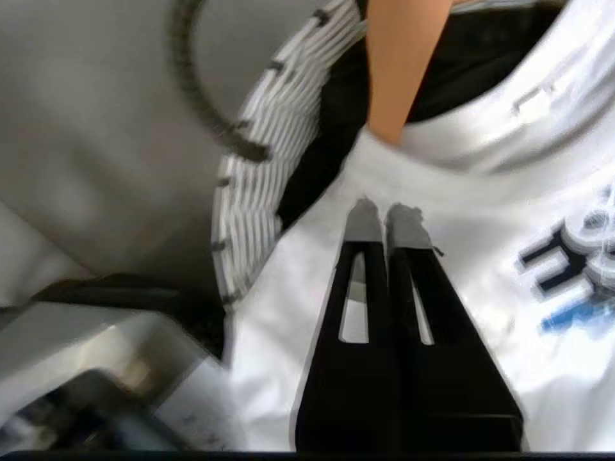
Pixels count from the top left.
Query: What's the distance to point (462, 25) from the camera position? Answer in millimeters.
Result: 219 millimeters
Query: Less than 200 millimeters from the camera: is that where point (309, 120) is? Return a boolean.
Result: False
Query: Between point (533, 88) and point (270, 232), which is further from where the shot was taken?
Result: Point (270, 232)
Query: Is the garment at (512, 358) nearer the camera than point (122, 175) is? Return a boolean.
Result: True
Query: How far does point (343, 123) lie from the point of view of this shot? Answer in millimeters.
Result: 274 millimeters
